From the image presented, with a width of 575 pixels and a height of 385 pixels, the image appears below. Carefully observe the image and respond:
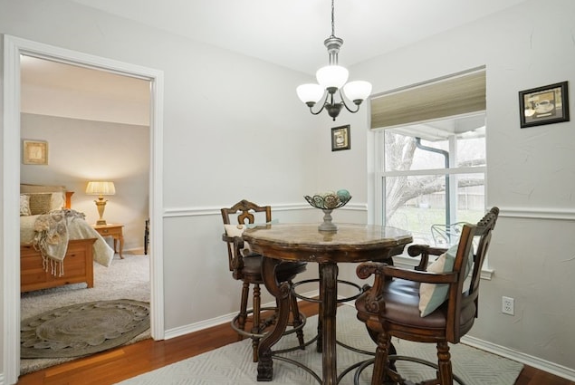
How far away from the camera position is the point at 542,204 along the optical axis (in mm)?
2121

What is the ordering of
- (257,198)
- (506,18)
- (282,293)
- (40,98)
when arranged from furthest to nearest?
1. (40,98)
2. (257,198)
3. (506,18)
4. (282,293)

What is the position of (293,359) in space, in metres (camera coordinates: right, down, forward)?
(0.04, 1.14, 2.25)

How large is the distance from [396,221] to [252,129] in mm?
1637

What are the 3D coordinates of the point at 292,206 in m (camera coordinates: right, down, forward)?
(0.06, 0.14, 3.46)

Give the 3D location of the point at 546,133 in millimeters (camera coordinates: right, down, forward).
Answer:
(1651, -375, 2103)

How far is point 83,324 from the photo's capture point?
282 cm

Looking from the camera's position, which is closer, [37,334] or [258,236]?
[258,236]

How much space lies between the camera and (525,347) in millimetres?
2185

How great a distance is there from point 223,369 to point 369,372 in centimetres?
92

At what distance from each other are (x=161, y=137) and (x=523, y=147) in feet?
8.49

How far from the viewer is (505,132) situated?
228 cm

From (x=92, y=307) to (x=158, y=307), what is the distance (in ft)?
3.85

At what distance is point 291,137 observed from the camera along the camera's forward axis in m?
3.46

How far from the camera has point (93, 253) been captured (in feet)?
13.3

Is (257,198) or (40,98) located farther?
(40,98)

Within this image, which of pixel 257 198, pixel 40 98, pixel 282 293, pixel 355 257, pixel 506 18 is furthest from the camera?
pixel 40 98

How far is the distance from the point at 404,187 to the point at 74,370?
2905 millimetres

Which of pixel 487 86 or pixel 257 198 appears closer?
pixel 487 86

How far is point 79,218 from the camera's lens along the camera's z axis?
4.07 metres

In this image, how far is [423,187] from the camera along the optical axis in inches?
116

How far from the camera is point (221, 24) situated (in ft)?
8.27

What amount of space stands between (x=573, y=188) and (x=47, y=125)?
22.1 feet
